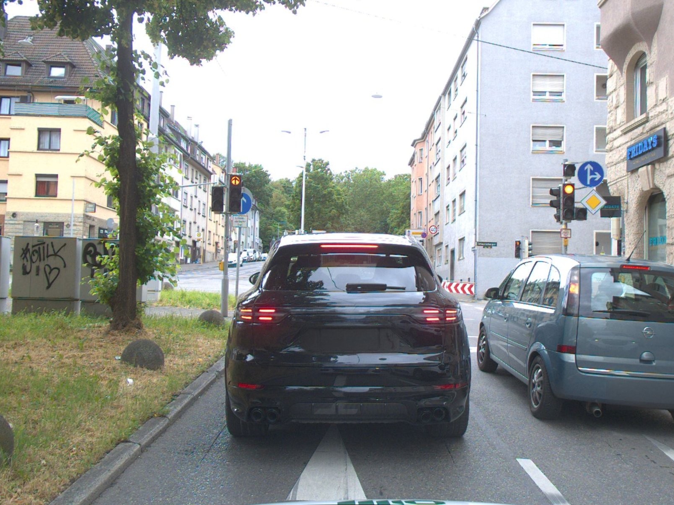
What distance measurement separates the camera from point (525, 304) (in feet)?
24.6

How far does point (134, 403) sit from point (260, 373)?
1.91 metres

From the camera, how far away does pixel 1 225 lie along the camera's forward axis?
164ft

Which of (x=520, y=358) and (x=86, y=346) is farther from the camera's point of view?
(x=86, y=346)

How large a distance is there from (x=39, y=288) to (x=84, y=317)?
232cm

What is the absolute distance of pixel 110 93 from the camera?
9829 millimetres

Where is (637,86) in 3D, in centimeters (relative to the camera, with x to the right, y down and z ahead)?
(752, -395, 1679)

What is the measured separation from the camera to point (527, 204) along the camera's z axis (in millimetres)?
36014

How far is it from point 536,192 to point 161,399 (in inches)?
1275

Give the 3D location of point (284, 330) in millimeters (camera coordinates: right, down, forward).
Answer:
(-382, 550, 5001)

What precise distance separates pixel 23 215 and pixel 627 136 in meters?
41.2

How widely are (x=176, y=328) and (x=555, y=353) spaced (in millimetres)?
6502

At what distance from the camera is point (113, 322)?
1010 cm

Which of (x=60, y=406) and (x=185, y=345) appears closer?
(x=60, y=406)

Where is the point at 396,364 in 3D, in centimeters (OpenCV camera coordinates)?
(42, 76, 484)

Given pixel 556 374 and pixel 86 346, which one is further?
pixel 86 346

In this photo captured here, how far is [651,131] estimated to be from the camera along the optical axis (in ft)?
50.6

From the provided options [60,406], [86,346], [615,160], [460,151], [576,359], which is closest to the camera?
[60,406]

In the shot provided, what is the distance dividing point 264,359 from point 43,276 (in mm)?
8846

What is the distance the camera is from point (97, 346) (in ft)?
29.7

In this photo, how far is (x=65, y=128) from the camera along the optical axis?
46873mm

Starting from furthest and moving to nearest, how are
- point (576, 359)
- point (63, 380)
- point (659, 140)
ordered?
1. point (659, 140)
2. point (63, 380)
3. point (576, 359)

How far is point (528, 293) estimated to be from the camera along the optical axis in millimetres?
7699
